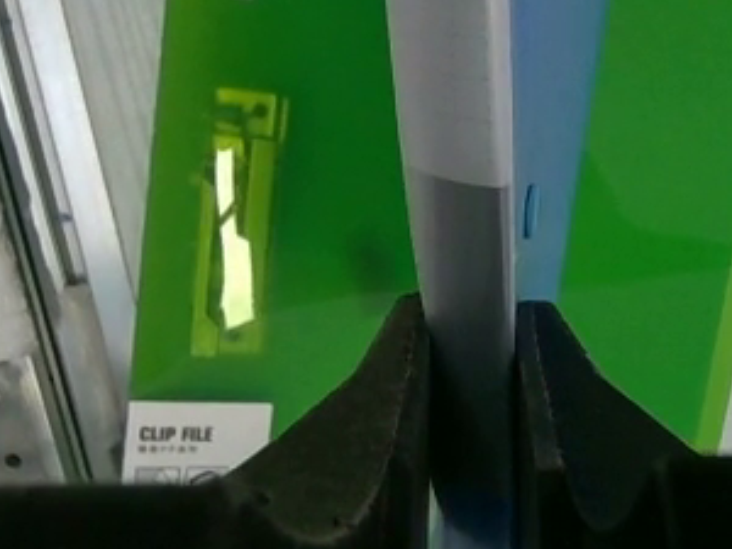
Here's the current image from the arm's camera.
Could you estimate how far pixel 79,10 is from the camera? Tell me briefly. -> 359 mm from the camera.
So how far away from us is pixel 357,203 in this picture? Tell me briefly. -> Around 358 mm.
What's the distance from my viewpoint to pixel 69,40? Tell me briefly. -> Around 363 mm.
